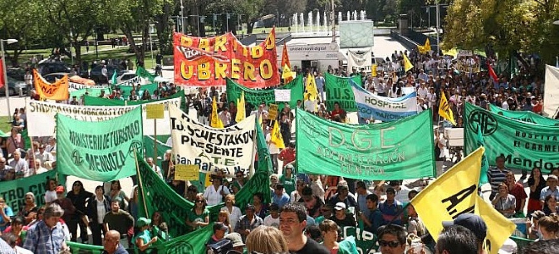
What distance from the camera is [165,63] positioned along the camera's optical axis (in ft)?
200

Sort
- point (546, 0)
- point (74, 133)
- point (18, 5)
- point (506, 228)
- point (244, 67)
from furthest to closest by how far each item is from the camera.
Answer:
point (18, 5) > point (546, 0) > point (244, 67) > point (74, 133) > point (506, 228)

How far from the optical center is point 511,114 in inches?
594

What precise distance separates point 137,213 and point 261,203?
204 cm

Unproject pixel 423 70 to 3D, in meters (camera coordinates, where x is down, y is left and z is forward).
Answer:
(-2.48, -6.33, 36.66)

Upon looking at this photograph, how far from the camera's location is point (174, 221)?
1056 cm

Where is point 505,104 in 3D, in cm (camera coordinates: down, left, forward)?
(-57, -561, 2070)

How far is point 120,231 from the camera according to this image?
1084 centimetres

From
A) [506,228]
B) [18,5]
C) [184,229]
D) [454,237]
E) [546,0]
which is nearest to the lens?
[454,237]

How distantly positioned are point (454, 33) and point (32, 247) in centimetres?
2764

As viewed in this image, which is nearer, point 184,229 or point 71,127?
point 184,229

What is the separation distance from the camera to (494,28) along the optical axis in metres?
30.2

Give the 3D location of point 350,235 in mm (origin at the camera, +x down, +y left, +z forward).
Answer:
(1238, -816, 9531)

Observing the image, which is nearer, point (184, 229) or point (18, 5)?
point (184, 229)

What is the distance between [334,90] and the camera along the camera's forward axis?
859 inches

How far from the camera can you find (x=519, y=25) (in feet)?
95.3

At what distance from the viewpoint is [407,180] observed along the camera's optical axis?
16141 millimetres

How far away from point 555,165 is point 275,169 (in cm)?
587

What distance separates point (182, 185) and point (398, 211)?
12.1 feet

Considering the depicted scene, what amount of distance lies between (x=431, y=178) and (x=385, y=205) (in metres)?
3.88

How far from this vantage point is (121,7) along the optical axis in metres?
50.6

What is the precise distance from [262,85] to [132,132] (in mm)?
11354

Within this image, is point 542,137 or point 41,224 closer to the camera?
point 41,224
